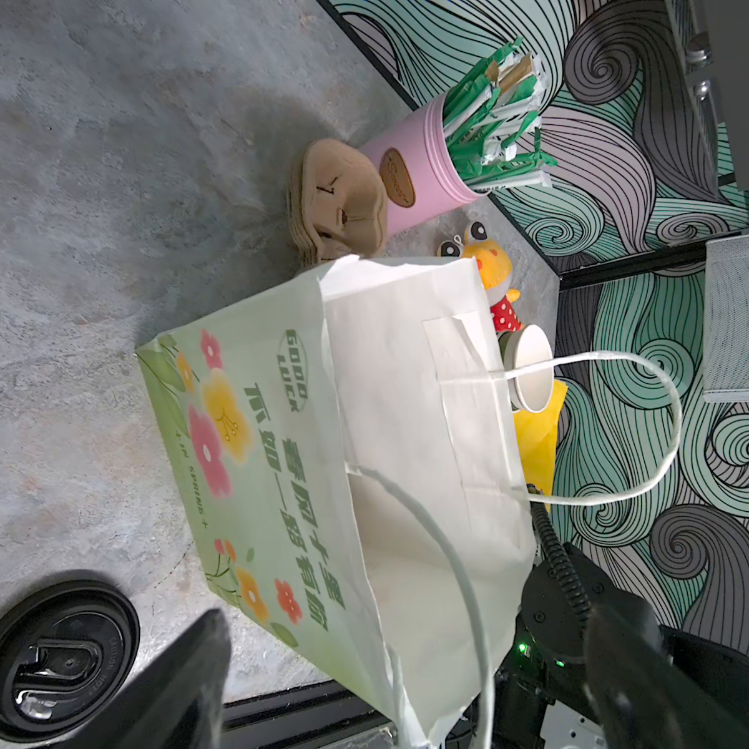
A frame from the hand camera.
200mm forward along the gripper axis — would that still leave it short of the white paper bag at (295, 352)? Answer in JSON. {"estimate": false}
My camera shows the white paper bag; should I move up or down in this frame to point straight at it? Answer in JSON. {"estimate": "up"}
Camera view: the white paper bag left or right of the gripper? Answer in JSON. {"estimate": "left"}
